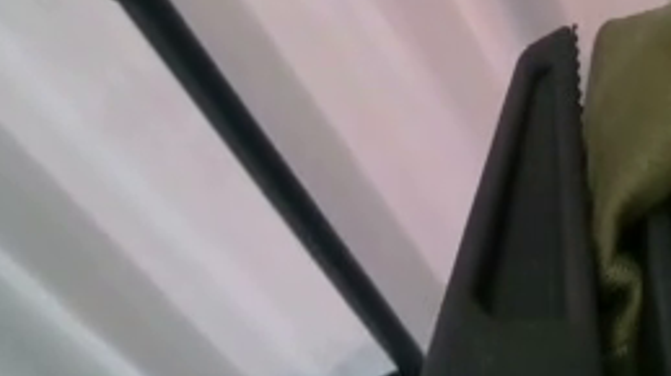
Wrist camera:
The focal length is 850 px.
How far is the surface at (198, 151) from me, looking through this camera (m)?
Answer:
The camera is 1.30m from the surface at (198, 151).
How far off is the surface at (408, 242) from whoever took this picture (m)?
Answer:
It's roughly 1.46m from the lens.
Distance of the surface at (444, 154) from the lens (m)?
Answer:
About 1.35m.
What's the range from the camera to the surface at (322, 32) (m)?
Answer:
I'd estimate 1.21m.
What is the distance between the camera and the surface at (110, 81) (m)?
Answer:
Roughly 1.23m from the viewpoint.
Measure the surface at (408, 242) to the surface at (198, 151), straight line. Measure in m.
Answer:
That's roughly 0.39m.
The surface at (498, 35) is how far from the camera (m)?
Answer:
1.21m, roughly.
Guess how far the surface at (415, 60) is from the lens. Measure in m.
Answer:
1.25m from the camera.
